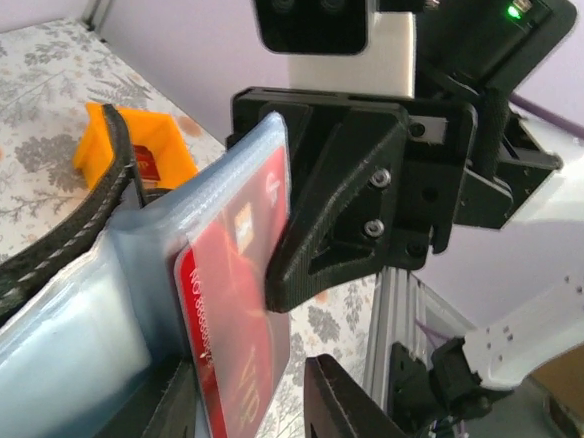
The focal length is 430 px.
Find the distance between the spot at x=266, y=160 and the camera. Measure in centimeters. In this image, the depth of the spot at x=266, y=160 is roughly 10.5 centimeters.
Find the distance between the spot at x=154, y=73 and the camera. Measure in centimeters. In this image, the depth of the spot at x=154, y=73 is roughly 78.3 centimeters.
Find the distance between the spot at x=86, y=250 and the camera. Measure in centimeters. In this image, the depth of the spot at x=86, y=250 is roughly 7.0 centimeters.
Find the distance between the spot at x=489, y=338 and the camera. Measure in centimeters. In this image, the depth of the spot at x=489, y=338 is roughly 54.1 centimeters.
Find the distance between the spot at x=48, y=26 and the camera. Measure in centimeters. In this image, the depth of the spot at x=48, y=26 is roughly 63.2 centimeters.
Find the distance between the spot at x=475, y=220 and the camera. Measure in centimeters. In this image, the depth of the spot at x=475, y=220 is roughly 27.1 centimeters.
